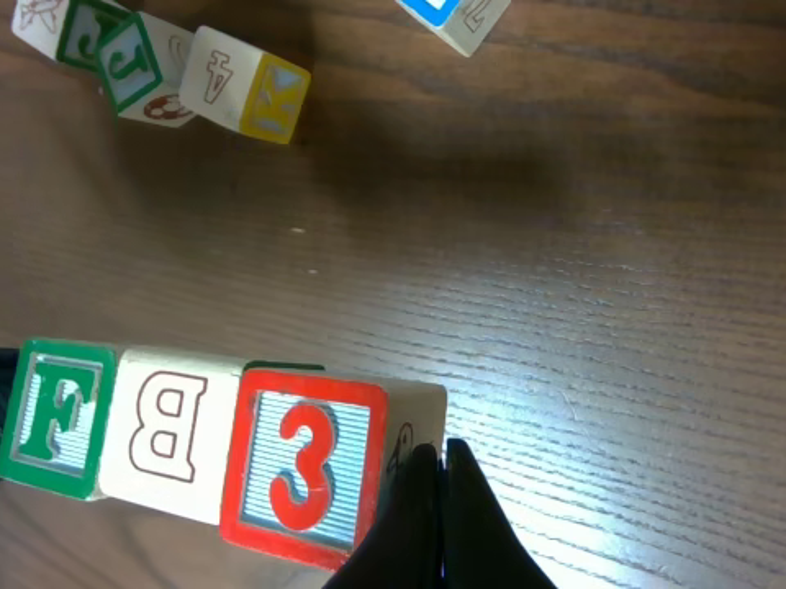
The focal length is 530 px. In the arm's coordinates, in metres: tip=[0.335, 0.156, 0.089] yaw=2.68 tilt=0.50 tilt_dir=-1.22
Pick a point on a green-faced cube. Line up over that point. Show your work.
Green-faced cube: pixel (51, 444)
Spot straight below the gripper: (533, 368)
Offset right in the image ≈ -0.076 m
Offset up in the image ≈ 0.002 m
Image right, in the arm's axes = (cos(yaw), sin(yaw)) = (cos(2.68), sin(2.68)) = (-0.895, 0.445)
Image up, in the arm's axes = (-sin(yaw), cos(yaw)) = (-0.445, -0.895)
Move = offset right × image right + offset up × image up = -0.076 × (-0.895, 0.445) + 0.002 × (-0.445, -0.895) = (0.067, -0.036) m
New position = tip + move = (0.335, 0.156) + (0.067, -0.036) = (0.402, 0.120) m
Distance to move = √(0.067² + (-0.036)²) = 0.076 m
Already lined up (within 0.02 m)? 0.076 ≥ 0.02, so no
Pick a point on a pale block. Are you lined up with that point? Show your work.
Pale block: pixel (244, 89)
Spot straight below the gripper: (533, 368)
Offset right in the image ≈ -0.094 m
Offset up in the image ≈ 0.096 m
Image right, in the arm's axes = (cos(yaw), sin(yaw)) = (cos(2.68), sin(2.68)) = (-0.895, 0.445)
Image up, in the arm's axes = (-sin(yaw), cos(yaw)) = (-0.445, -0.895)
Move = offset right × image right + offset up × image up = -0.094 × (-0.895, 0.445) + 0.096 × (-0.445, -0.895) = (0.041, -0.128) m
New position = tip + move = (0.335, 0.156) + (0.041, -0.128) = (0.376, 0.028) m
Distance to move = √(0.041² + (-0.128)²) = 0.134 m
Lined up (within 0.02 m)? 0.134 ≥ 0.02, so no
